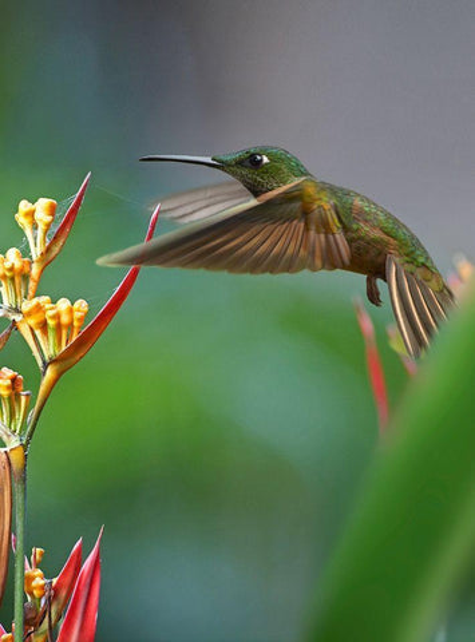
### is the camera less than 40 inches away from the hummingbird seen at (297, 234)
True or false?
true

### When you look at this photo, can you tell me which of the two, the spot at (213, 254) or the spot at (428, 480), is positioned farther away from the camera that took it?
The farther one is the spot at (213, 254).

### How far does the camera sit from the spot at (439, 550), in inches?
The depth is 10.5 inches.

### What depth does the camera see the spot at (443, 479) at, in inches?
10.4 inches.

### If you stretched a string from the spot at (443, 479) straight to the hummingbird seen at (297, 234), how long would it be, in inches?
Around 7.5 inches.

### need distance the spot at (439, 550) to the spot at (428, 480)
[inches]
Looks like 0.5 inches.

